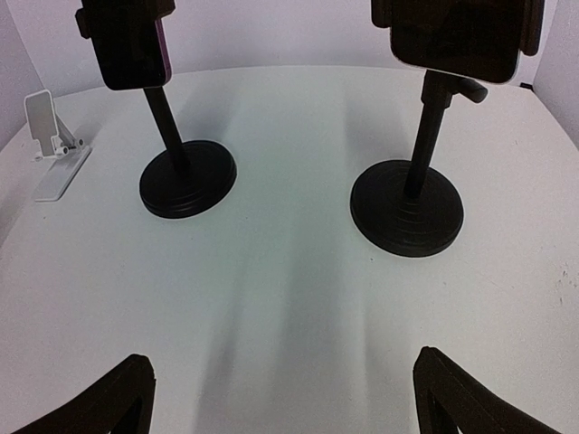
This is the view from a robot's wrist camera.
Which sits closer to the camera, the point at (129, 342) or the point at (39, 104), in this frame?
the point at (129, 342)
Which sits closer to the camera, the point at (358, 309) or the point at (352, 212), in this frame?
the point at (358, 309)
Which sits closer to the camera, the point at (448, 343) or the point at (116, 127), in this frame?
the point at (448, 343)
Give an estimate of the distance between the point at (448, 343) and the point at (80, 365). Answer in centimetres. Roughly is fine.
approx. 30 cm
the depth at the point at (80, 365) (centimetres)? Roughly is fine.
approx. 21 cm
